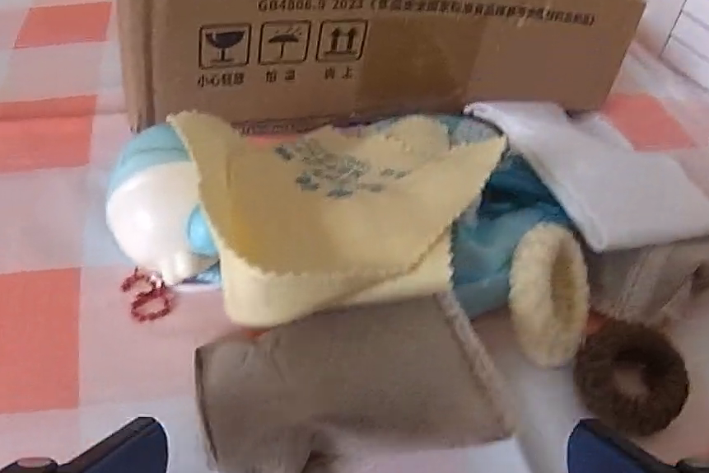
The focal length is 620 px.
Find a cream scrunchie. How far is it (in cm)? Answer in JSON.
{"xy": [547, 280], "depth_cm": 18.9}
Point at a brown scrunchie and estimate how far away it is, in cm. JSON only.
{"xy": [620, 348], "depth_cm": 19.8}
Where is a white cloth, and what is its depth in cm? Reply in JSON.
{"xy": [624, 199], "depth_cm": 23.0}
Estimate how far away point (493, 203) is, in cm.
23.7
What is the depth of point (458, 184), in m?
0.181
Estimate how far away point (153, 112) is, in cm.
23.4
